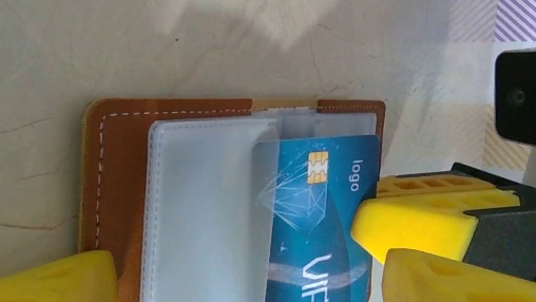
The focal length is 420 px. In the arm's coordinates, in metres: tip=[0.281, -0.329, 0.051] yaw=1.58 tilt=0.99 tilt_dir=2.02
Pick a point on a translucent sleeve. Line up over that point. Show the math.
Translucent sleeve: pixel (204, 242)
Spot straight below the gripper: (179, 249)
Error right in the image ≈ 0.009 m
Error up in the image ≈ -0.001 m
Image right, in the arm's axes = (cos(yaw), sin(yaw)) = (cos(1.58), sin(1.58)) = (-0.009, 1.000)
Image up, in the arm's axes = (-sin(yaw), cos(yaw)) = (-1.000, -0.009)
Move = error right × image right + error up × image up = 0.009 × (-0.009, 1.000) + (-0.001) × (-1.000, -0.009) = (0.001, 0.009) m
Target = tip + move = (0.281, -0.329) + (0.001, 0.009) = (0.282, -0.320) m
Distance to move = √(0.001² + 0.009²) = 0.009 m
Already lined up (within 0.02 m)? 0.009 < 0.02, so yes
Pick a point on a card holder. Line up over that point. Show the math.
Card holder: pixel (119, 178)
Spot straight below the gripper: (179, 249)
Error right in the image ≈ -0.015 m
Error up in the image ≈ 0.021 m
Image right, in the arm's axes = (cos(yaw), sin(yaw)) = (cos(1.58), sin(1.58)) = (-0.009, 1.000)
Image up, in the arm's axes = (-sin(yaw), cos(yaw)) = (-1.000, -0.009)
Move = error right × image right + error up × image up = -0.015 × (-0.009, 1.000) + 0.021 × (-1.000, -0.009) = (-0.021, -0.015) m
Target = tip + move = (0.281, -0.329) + (-0.021, -0.015) = (0.260, -0.344) m
Distance to move = √((-0.021)² + (-0.015)²) = 0.026 m
Already lined up (within 0.02 m)? 0.026 ≥ 0.02, so no
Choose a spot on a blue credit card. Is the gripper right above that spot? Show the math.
Blue credit card: pixel (320, 262)
Spot straight below the gripper: (179, 249)
Error right in the image ≈ 0.059 m
Error up in the image ≈ -0.023 m
Image right, in the arm's axes = (cos(yaw), sin(yaw)) = (cos(1.58), sin(1.58)) = (-0.009, 1.000)
Image up, in the arm's axes = (-sin(yaw), cos(yaw)) = (-1.000, -0.009)
Move = error right × image right + error up × image up = 0.059 × (-0.009, 1.000) + (-0.023) × (-1.000, -0.009) = (0.022, 0.059) m
Target = tip + move = (0.281, -0.329) + (0.022, 0.059) = (0.303, -0.270) m
Distance to move = √(0.022² + 0.059²) = 0.063 m
Lined up (within 0.02 m)? 0.063 ≥ 0.02, so no
